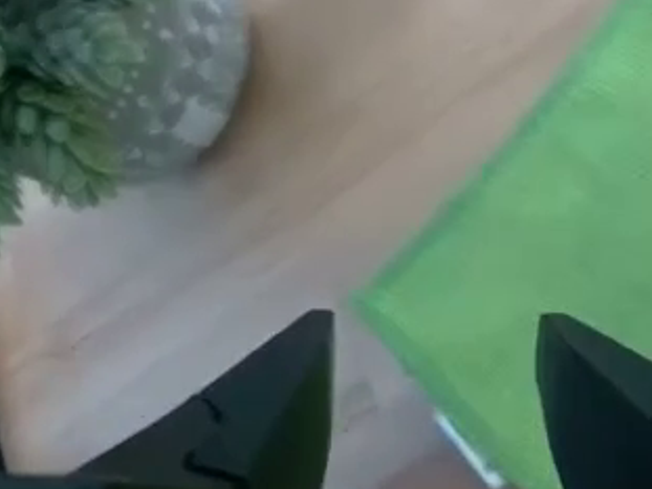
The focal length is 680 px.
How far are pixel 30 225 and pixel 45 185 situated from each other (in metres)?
0.137

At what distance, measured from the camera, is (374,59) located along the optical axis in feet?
0.663

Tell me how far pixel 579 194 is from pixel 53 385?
0.212 metres

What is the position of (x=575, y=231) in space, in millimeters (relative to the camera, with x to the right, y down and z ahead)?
(62, -3, 164)

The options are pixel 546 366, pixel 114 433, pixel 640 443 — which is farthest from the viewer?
pixel 114 433

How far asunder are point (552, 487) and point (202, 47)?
0.498 ft

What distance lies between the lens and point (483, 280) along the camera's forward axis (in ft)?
0.582

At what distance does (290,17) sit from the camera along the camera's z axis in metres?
0.222

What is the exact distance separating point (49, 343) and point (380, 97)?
0.169 meters

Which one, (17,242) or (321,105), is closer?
(321,105)

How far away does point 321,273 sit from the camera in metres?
0.207

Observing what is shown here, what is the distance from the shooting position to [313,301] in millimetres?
208

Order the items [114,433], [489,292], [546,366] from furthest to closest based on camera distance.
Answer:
1. [114,433]
2. [489,292]
3. [546,366]

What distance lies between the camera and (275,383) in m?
0.079

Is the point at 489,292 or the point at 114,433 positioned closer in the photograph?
the point at 489,292

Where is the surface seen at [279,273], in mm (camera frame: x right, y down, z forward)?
(-14, 9, 216)

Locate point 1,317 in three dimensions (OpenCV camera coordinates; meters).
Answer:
(-0.135, 0.031, 0.298)

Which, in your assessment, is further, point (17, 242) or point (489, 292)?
point (17, 242)

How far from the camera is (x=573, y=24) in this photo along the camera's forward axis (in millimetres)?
168

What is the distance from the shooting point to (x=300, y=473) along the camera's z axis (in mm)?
80

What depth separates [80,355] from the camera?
267 mm

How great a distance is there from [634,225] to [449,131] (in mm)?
56
